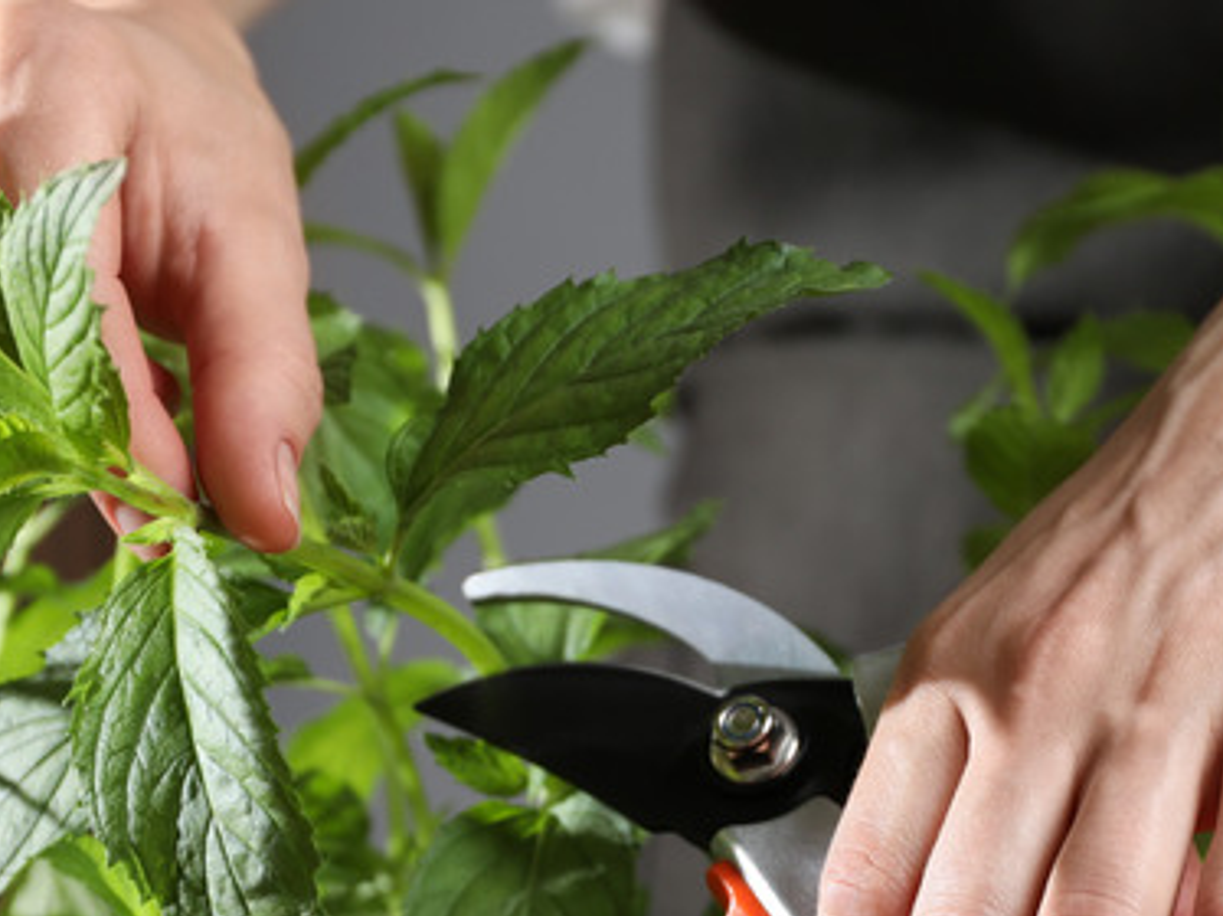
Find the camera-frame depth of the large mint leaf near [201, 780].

approximately 48.1 cm

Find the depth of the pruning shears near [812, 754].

approximately 58.3 cm

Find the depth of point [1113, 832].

approximately 49.7 cm

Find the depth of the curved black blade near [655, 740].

approximately 58.2 cm

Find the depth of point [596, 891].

approximately 57.7 cm

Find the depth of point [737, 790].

approximately 58.1 cm

